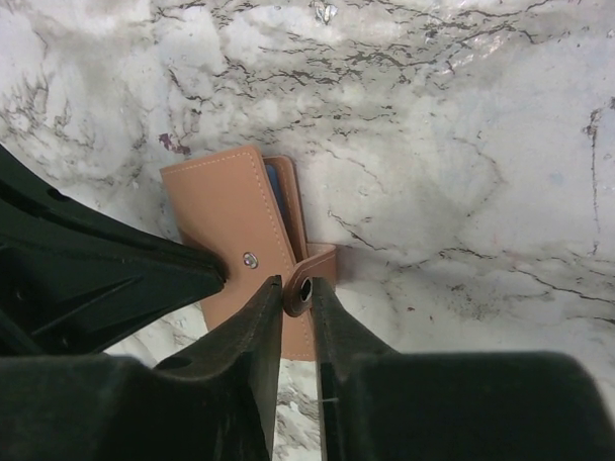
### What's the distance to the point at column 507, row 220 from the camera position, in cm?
13

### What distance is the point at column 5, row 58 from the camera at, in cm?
29

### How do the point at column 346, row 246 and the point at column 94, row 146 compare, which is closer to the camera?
point at column 346, row 246

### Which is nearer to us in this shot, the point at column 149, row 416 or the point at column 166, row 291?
point at column 149, row 416

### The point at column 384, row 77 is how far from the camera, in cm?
14

